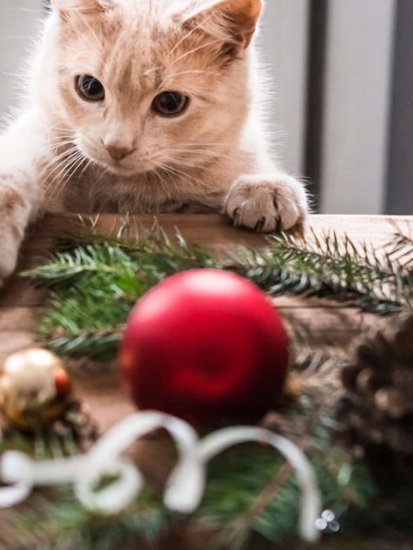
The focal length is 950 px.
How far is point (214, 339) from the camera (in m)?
0.486
